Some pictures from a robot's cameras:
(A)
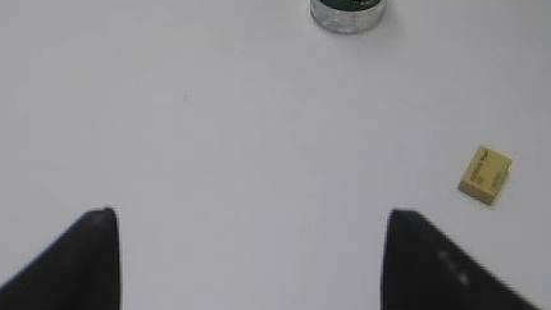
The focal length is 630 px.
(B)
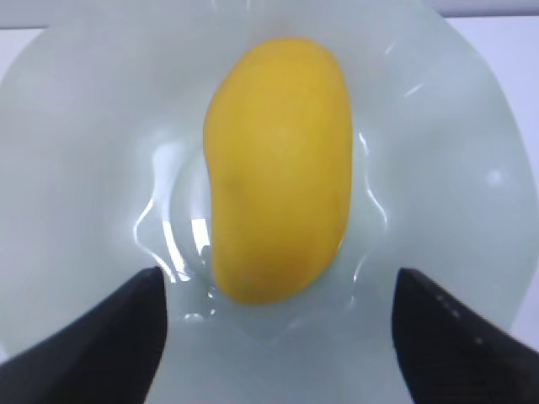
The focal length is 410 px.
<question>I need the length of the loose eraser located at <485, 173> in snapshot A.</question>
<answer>34 millimetres end to end.</answer>
